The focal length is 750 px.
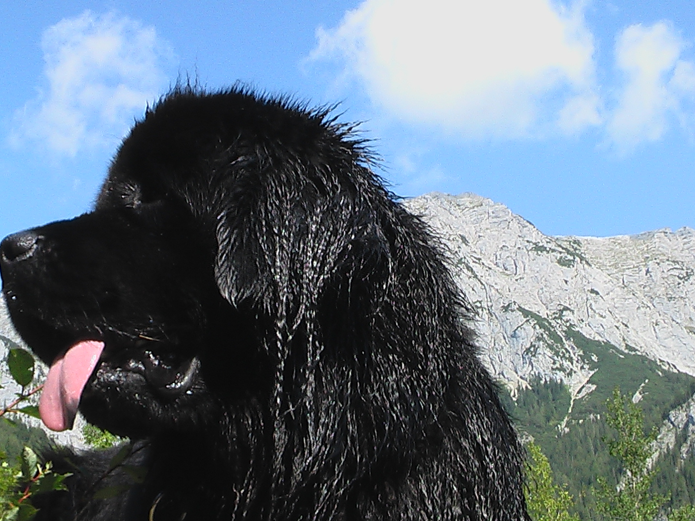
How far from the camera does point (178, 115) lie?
2.61 metres

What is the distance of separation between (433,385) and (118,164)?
133 cm

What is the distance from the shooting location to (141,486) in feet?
8.61

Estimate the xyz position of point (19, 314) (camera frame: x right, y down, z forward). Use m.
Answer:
(-1.00, 0.16, 2.34)

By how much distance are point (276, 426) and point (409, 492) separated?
0.49 meters

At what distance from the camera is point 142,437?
247cm

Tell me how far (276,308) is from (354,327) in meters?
0.24

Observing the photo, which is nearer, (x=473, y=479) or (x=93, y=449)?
(x=473, y=479)

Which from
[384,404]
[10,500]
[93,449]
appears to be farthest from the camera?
[93,449]

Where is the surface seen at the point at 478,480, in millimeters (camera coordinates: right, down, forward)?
(452, 758, 2566)

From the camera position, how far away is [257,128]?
2.44 metres

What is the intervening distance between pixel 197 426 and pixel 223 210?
671 mm

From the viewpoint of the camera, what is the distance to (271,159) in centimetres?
236

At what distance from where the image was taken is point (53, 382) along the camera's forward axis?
2326mm

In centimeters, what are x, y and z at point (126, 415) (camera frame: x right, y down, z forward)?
(-68, 48, 234)

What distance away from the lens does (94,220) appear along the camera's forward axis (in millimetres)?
2411

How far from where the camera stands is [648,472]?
2994 centimetres

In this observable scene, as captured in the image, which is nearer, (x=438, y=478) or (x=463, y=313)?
(x=438, y=478)

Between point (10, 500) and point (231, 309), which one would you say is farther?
point (10, 500)

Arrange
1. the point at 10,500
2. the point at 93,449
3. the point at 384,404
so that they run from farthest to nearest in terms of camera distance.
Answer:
1. the point at 93,449
2. the point at 10,500
3. the point at 384,404

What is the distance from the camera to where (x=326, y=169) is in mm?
2373

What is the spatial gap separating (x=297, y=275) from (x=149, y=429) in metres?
0.68

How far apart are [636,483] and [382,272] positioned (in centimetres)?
3082
